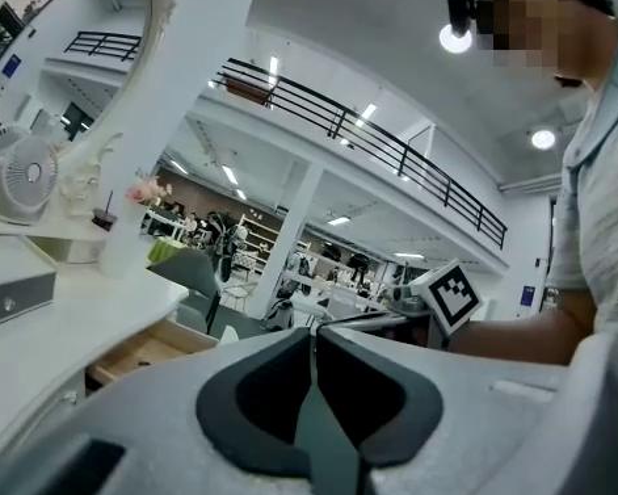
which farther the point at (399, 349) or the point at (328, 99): The point at (328, 99)
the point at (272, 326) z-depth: 2.51 m
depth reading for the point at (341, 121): 3.00 m
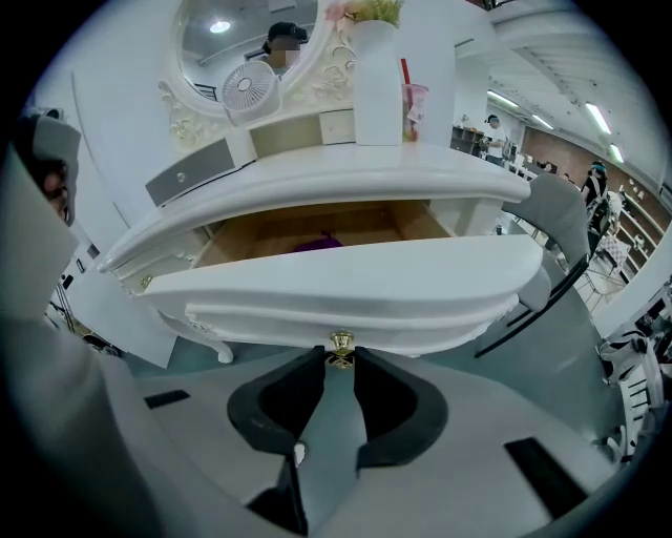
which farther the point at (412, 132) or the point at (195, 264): The point at (412, 132)
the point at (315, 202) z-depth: 0.15 m
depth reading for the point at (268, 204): 0.15 m
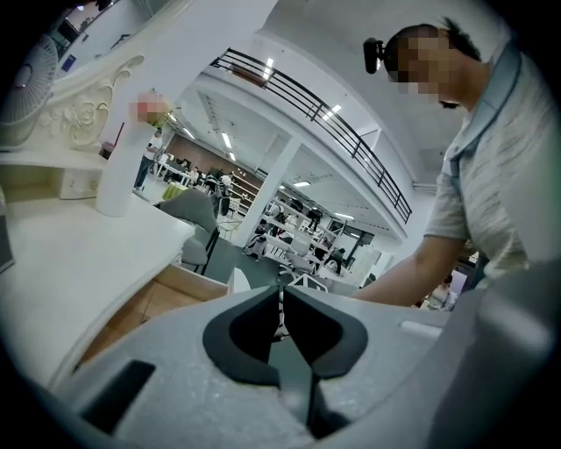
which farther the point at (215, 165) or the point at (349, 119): The point at (215, 165)
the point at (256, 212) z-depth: 2.47 m
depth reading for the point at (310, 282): 0.24 m
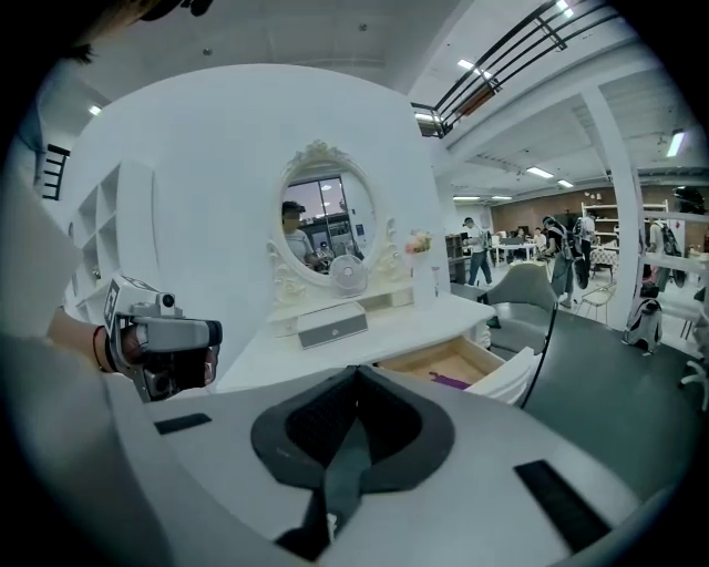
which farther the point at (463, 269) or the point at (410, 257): The point at (463, 269)
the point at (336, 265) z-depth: 0.73 m
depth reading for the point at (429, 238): 0.59 m
